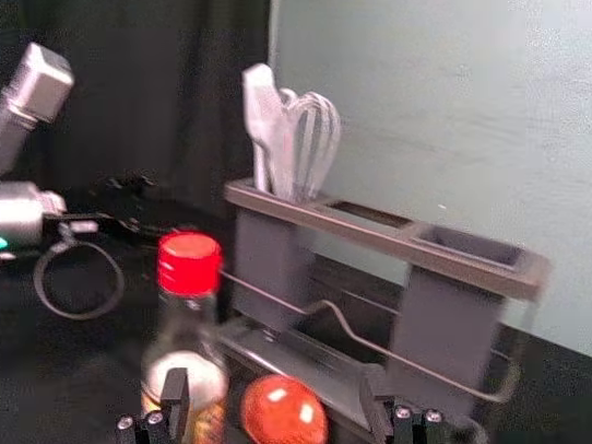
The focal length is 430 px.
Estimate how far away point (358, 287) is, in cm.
57.1
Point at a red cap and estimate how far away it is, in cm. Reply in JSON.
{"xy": [188, 254], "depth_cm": 20.8}
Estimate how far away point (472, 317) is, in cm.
26.4
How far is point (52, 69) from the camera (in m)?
0.305
